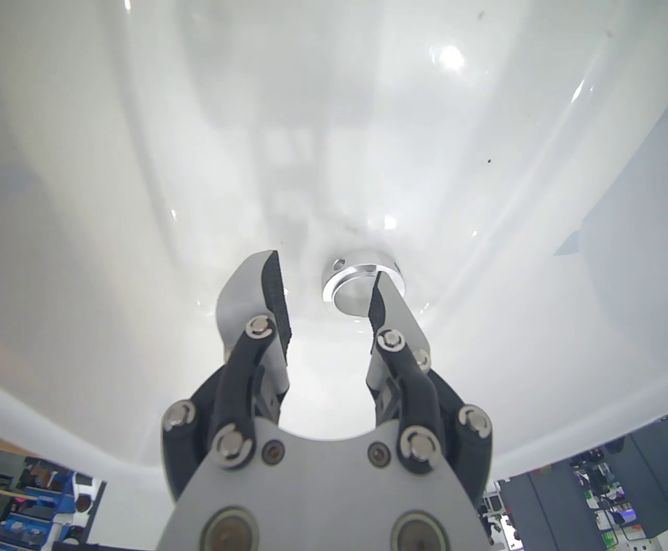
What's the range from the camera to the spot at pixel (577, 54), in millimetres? 80 mm
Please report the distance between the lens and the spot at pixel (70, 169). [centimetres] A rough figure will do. 11 cm
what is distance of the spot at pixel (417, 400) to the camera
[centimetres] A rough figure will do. 7 cm
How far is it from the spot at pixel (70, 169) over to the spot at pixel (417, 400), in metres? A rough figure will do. 0.17 m
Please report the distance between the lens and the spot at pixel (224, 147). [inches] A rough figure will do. 4 in
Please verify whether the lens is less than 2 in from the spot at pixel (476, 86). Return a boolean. false
